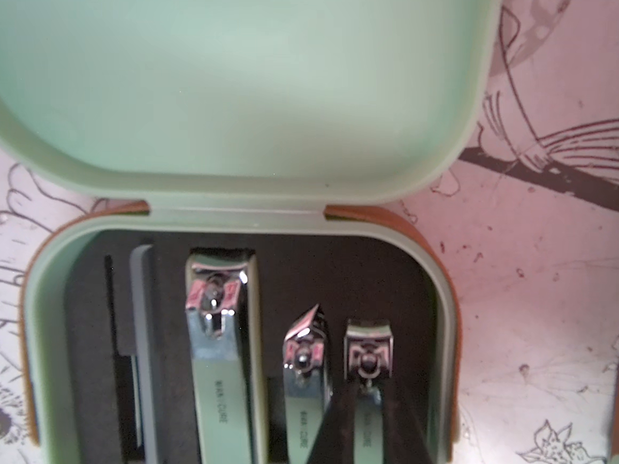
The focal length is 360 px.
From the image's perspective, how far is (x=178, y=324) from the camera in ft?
0.345

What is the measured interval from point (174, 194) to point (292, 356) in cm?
4.9

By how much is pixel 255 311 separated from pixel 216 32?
62mm

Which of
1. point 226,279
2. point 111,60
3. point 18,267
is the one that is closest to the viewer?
point 111,60

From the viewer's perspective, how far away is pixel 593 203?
9.2 cm

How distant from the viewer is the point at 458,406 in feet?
0.369

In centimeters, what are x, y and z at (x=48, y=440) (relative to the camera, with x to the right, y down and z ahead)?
(-6.5, 4.9, 10.9)

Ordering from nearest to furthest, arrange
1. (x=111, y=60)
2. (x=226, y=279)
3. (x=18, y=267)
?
(x=111, y=60), (x=226, y=279), (x=18, y=267)

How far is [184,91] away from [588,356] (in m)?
0.130

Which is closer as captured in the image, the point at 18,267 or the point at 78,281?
the point at 78,281

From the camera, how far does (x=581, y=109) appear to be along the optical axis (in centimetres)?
8.7

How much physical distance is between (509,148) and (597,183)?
28mm

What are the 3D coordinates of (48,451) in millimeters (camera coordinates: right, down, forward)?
(-65, 52, 110)

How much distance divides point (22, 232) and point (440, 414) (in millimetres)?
131

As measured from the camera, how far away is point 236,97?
7.7 cm

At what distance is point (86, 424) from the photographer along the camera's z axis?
11.6cm

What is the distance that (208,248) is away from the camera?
98 millimetres

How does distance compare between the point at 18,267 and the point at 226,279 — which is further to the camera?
the point at 18,267

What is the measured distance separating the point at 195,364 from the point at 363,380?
0.044 m

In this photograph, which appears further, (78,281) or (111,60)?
(78,281)

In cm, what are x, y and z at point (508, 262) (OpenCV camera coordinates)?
(5.9, 0.9, 10.0)

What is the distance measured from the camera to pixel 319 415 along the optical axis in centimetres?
10.4

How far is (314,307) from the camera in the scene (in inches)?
3.88
